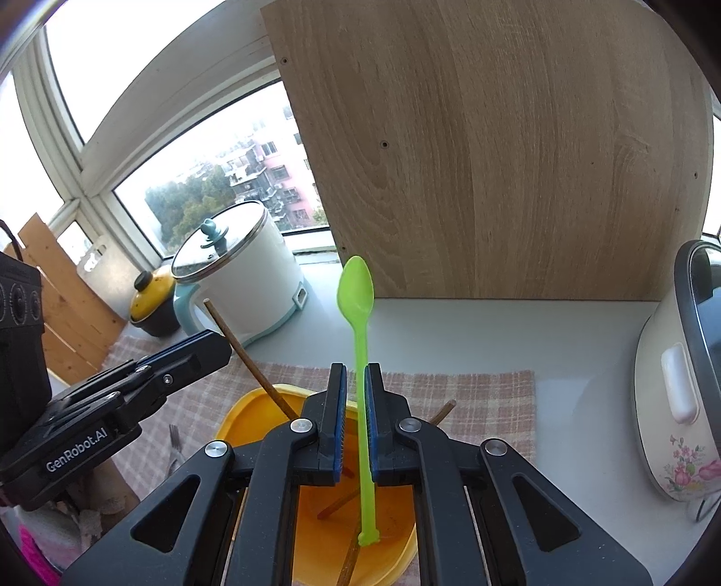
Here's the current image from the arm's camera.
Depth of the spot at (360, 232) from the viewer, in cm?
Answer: The spot at (360, 232) has a depth from the camera of 32.8 cm.
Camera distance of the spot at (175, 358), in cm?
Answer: Measured from the camera, the spot at (175, 358) is 11.0 cm away.
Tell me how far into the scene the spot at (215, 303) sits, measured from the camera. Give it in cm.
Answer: The spot at (215, 303) is at a depth of 32.5 cm.
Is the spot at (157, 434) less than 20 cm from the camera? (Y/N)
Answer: N.
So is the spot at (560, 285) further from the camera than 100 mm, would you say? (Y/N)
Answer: Y.
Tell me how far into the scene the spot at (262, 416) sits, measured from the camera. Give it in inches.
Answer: The distance from the camera to the spot at (262, 416) is 7.3 in.
